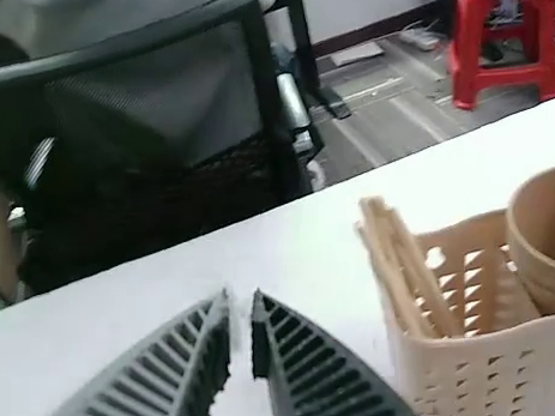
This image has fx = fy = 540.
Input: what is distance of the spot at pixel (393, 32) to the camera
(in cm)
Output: 246.3 centimetres.
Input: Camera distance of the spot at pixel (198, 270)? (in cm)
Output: 51.1 centimetres.
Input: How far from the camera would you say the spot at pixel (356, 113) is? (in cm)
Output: 205.9 centimetres.
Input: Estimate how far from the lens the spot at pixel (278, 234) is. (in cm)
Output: 52.4 centimetres.
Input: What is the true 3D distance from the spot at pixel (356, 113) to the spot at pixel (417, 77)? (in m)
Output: 0.305 metres.
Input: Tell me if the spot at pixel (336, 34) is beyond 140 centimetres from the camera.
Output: Yes.
